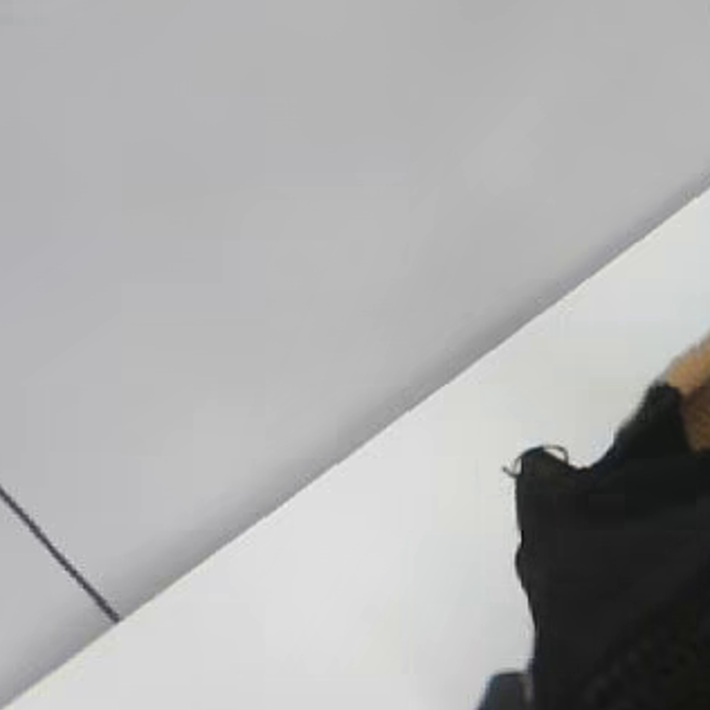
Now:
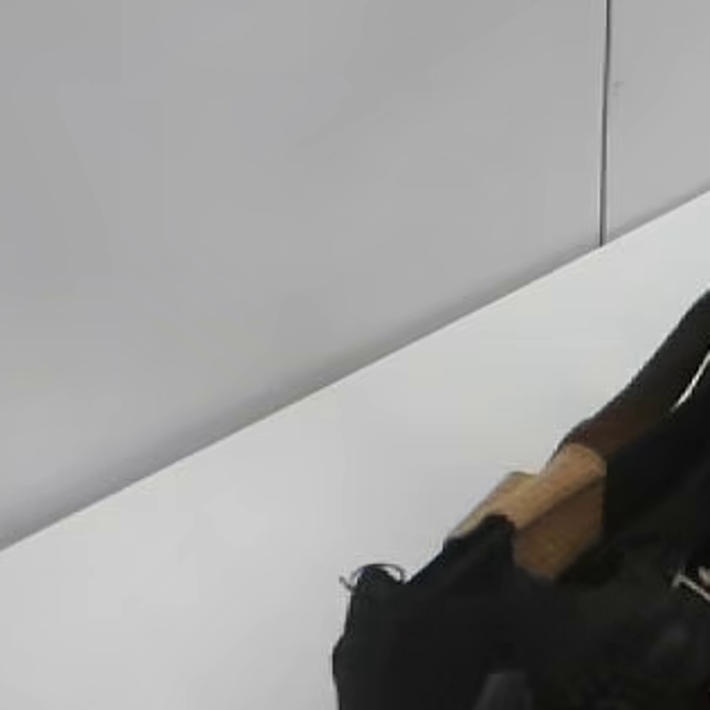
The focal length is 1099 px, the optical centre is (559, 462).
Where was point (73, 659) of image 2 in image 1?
[287, 643]
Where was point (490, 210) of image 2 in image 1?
[622, 139]
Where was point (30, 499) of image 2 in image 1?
[230, 503]
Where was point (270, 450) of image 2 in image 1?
[443, 419]
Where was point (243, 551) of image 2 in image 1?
[431, 518]
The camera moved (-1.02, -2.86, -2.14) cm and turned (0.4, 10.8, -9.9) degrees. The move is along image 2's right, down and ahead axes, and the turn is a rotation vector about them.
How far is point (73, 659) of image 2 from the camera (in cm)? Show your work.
In image 1: (287, 643)
Lens distortion: small
Corrected for the turn = (287, 643) rotated by (-0.4, -10.8, 9.9) degrees = (23, 592)
Shift in y = 592 - 659 = -67 px
Pixels from centre = 592 - 462 = 130 px
Depth = (focal length * move down - pixels from centre * move ahead) / shift = (1099 * (-2.86) - 130 * (-2.14)) / (-67) = (-3143.14 - (-278.2)) / (-67) = -2864.94 / (-67) = 42.8 cm
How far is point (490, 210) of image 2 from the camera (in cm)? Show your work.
In image 1: (622, 139)
Lens distortion: small
Corrected for the turn = (622, 139) rotated by (-0.4, -10.8, 9.9) degrees = (469, 144)
Shift in y = 144 - 210 = -66 px
Pixels from centre = 144 - 462 = -318 px
Depth = (focal length * move down - pixels from centre * move ahead) / shift = (1099 * (-2.86) - (-318) * (-2.14)) / (-66) = (-3143.14 - 680.52) / (-66) = -3823.66 / (-66) = 57.9 cm
